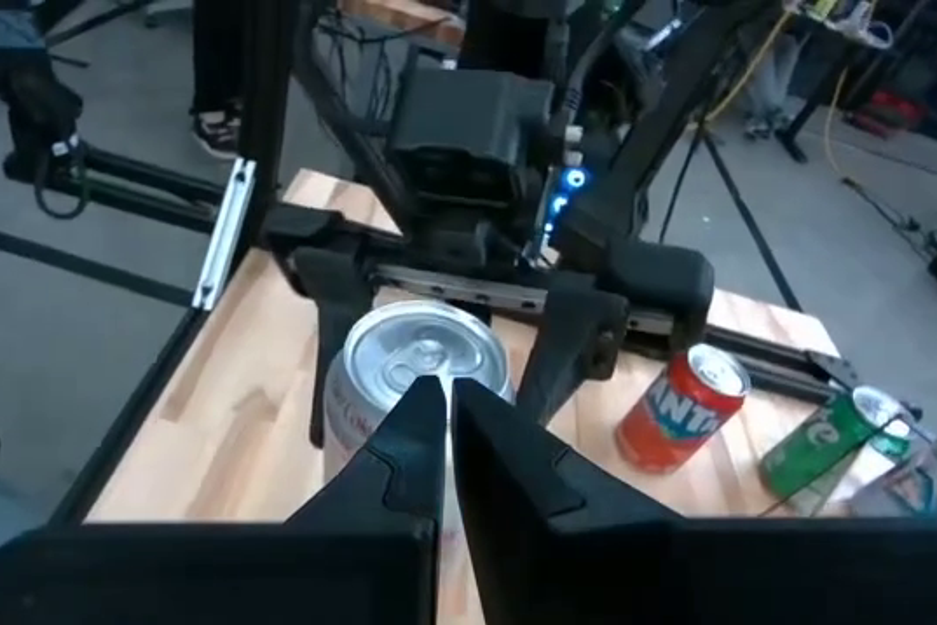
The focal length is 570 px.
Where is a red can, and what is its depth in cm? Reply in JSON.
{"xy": [693, 398], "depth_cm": 46.1}
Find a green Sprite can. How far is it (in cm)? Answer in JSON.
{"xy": [855, 421], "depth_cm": 47.1}
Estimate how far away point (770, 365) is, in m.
0.679
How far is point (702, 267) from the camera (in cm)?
19.6
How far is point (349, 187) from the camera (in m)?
0.767
